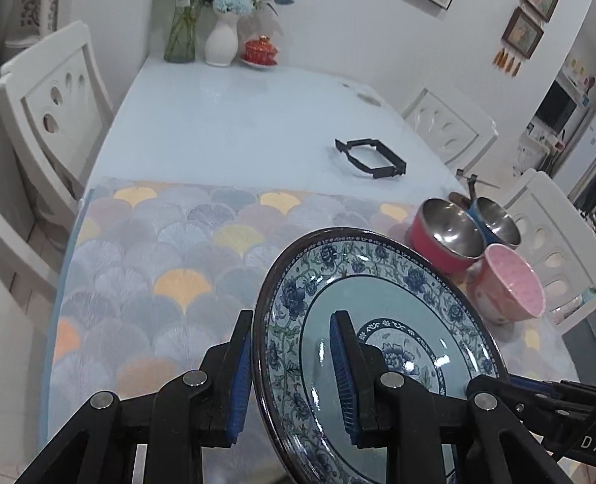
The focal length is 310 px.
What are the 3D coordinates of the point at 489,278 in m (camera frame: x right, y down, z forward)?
(0.259, 0.049, 0.364)

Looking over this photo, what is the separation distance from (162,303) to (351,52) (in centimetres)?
101.3

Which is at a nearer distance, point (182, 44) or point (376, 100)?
point (182, 44)

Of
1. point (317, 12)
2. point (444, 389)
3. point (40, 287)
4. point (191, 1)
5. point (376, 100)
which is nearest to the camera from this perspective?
point (444, 389)

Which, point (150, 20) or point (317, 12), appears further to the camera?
point (317, 12)

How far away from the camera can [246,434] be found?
21.8cm

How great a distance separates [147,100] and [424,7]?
97.3 cm

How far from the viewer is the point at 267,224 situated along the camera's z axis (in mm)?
385

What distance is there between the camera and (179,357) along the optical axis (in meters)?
0.245

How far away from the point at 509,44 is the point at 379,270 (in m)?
1.498

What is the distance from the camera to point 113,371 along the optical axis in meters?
0.213

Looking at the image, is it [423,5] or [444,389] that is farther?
[423,5]

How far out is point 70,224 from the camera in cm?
43.2

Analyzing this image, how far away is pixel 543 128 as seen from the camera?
10.560 feet

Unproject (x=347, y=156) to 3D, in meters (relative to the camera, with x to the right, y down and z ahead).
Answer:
(0.090, -0.156, 0.552)

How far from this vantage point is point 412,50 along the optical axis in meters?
0.948

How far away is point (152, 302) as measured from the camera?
27.0 cm

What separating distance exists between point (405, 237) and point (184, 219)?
31.6 cm

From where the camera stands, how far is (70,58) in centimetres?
40.6

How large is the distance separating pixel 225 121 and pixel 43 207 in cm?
95.2

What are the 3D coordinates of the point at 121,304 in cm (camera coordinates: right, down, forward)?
(-16.6, 5.9, 25.6)

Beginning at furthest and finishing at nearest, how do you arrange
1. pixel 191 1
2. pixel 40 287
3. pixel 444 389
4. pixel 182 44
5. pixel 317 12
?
pixel 317 12, pixel 182 44, pixel 191 1, pixel 40 287, pixel 444 389

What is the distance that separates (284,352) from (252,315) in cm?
1.8
